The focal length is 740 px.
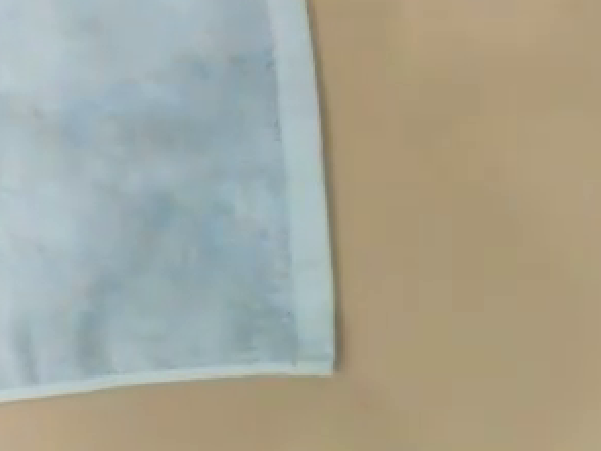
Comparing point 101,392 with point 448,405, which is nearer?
point 448,405

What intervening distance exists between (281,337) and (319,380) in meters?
0.029

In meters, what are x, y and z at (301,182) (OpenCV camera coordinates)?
(0.000, -0.021, 0.353)

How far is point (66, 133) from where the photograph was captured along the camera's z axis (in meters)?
0.373

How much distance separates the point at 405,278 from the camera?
13.72 inches

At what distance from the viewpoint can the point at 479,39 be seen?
1.095ft

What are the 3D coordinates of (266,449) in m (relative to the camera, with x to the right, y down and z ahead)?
(-0.018, 0.114, 0.367)

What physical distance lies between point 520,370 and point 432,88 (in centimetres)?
14.0

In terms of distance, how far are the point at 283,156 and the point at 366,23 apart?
75 millimetres

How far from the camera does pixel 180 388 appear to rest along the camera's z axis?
37.3cm

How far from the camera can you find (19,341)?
0.388 meters

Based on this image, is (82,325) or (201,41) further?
(82,325)

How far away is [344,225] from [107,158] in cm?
12.5

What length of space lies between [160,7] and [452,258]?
18.9 centimetres

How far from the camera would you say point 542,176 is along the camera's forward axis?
0.333m

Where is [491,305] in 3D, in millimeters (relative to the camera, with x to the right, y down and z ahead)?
(90, 37, 342)

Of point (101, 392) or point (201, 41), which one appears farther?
point (101, 392)

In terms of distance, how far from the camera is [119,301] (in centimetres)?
37.5

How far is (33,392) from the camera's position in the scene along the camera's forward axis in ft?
1.277

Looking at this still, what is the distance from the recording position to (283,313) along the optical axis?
1.180ft

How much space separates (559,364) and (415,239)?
0.092m
